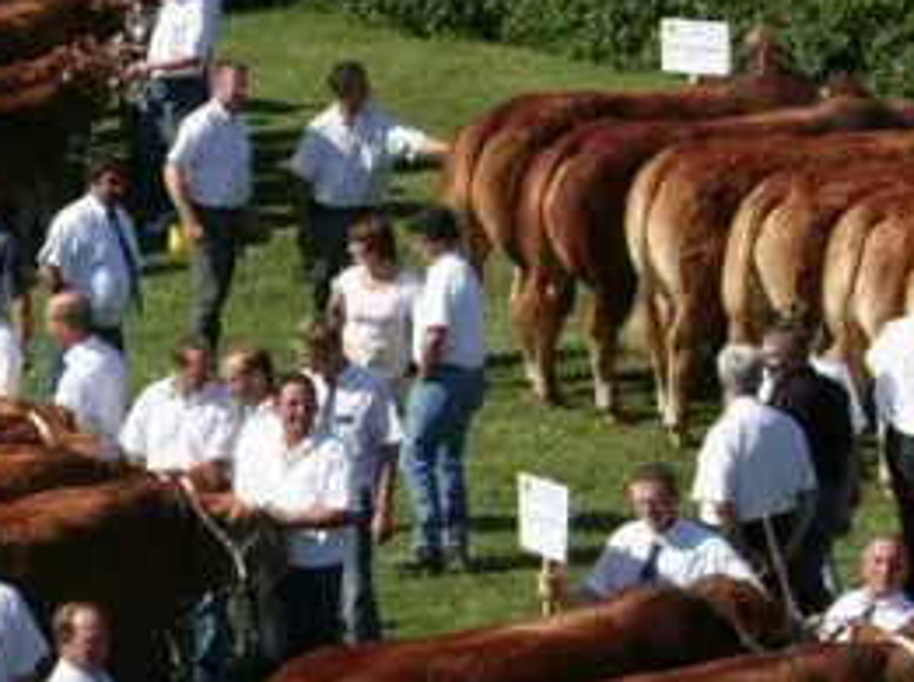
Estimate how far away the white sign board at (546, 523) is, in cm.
1831.2
